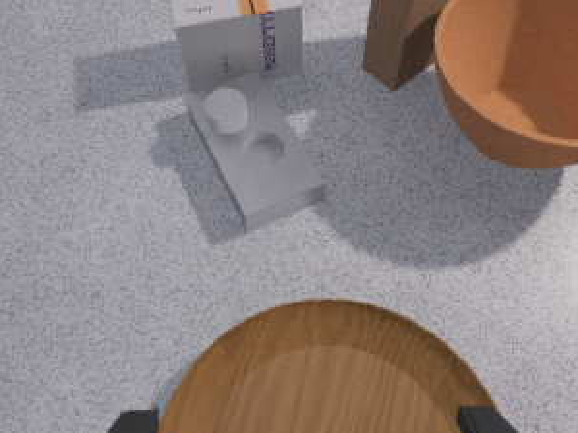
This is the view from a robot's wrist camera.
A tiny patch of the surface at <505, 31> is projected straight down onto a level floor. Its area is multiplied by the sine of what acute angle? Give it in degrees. 29 degrees
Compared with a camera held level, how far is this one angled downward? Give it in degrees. 60 degrees
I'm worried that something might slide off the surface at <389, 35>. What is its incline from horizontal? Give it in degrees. 90 degrees
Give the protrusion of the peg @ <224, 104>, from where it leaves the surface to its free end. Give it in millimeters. 14mm
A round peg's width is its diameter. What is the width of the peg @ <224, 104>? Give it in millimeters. 28mm
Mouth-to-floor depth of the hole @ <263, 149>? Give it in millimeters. 8mm
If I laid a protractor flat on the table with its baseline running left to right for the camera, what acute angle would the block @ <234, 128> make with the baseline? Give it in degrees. 64 degrees
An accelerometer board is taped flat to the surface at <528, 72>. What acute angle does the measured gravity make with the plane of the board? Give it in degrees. 36 degrees
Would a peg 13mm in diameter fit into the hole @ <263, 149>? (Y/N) Y
